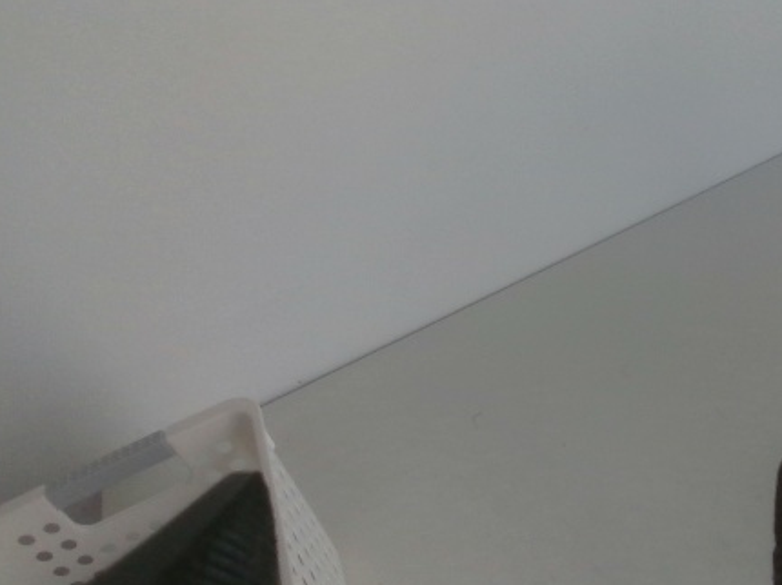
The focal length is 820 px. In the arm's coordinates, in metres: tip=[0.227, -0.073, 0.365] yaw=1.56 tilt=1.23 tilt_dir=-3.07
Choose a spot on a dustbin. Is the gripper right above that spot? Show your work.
Dustbin: pixel (219, 444)
Where the gripper would land: below the picture
Error right in the picture ≈ -0.236 m
Error up in the picture ≈ 0.247 m
Picture right, in the arm's axes = (cos(yaw), sin(yaw)) = (cos(1.56), sin(1.56)) = (0.011, 1.000)
Picture up, in the arm's axes = (-sin(yaw), cos(yaw)) = (-1.000, 0.011)
Move = error right · picture right + error up · picture up = -0.236 · (0.011, 1.000) + 0.247 · (-1.000, 0.011) = (-0.250, -0.233) m
New position = tip + move = (0.227, -0.073) + (-0.250, -0.233) = (-0.023, -0.306) m
Distance to move = √((-0.250)² + (-0.233)²) = 0.342 m
Lined up (within 0.02 m)? 0.342 ≥ 0.02, so no
